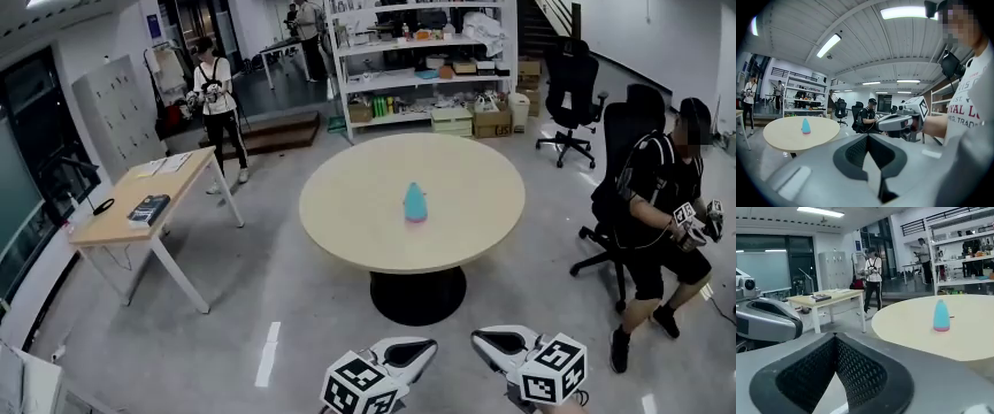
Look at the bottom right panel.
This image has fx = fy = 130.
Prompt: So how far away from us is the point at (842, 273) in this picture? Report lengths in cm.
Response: Estimated at 442.7 cm.

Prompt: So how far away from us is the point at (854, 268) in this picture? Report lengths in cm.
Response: Estimated at 510.2 cm.

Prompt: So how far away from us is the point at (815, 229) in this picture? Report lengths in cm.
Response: Estimated at 374.5 cm.

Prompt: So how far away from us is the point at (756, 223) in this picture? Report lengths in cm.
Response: Estimated at 238.8 cm.

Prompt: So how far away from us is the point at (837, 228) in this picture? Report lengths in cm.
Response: Estimated at 431.5 cm.

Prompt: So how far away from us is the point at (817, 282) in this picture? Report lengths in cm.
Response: Estimated at 444.0 cm.

